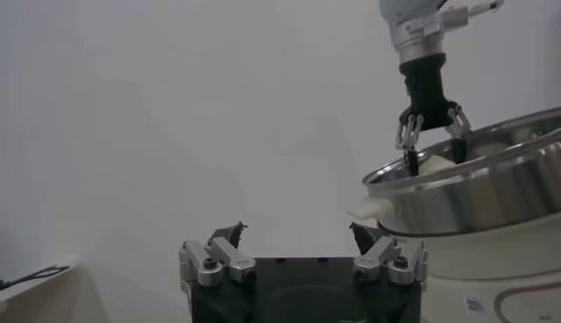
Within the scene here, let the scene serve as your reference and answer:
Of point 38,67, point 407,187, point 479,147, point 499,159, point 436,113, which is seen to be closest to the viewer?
point 499,159

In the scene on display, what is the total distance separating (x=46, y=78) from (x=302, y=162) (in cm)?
63.8

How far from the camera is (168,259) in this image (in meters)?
0.691

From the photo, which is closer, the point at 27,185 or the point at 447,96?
the point at 27,185

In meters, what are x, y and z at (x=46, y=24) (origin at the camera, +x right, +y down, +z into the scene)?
(-0.547, -0.320, 0.662)

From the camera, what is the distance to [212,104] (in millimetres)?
699

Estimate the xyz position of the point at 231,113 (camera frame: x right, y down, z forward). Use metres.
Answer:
(-0.122, -0.119, 0.705)

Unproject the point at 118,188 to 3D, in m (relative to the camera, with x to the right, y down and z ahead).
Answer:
(-0.387, 0.060, 0.680)

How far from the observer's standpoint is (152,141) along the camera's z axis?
686mm

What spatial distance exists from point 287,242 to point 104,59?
0.623 metres

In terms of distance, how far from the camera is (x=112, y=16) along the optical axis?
0.672 meters

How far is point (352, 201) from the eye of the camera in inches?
29.58

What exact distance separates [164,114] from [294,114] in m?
0.314

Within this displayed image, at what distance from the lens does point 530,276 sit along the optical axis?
11.45 inches

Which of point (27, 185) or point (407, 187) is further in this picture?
point (27, 185)

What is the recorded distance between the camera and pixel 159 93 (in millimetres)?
685

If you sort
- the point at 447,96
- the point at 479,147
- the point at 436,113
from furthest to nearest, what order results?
the point at 447,96 → the point at 479,147 → the point at 436,113

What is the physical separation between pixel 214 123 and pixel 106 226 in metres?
0.352

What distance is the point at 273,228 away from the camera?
724 mm

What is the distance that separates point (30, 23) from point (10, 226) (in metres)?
0.474

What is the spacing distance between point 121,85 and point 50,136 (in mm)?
203

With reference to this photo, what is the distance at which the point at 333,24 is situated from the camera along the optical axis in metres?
0.737

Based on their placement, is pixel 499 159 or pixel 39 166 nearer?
pixel 499 159
